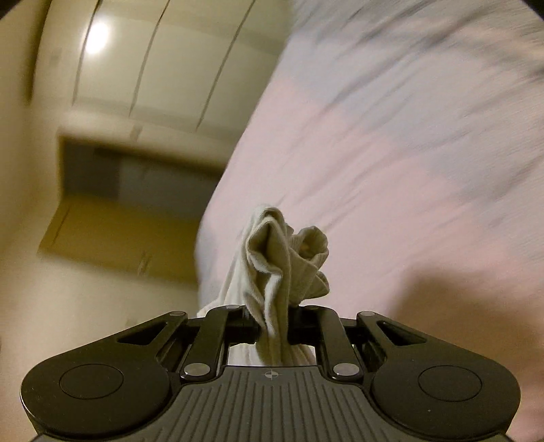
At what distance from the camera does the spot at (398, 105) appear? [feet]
Looks like 1.1 feet.

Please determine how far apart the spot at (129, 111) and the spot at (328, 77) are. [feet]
approx 6.0 feet

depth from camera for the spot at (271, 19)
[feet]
Depth: 4.3 feet.

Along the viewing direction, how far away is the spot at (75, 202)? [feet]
I'd estimate 7.1 feet.

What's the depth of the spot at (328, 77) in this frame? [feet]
About 1.8 feet from the camera.

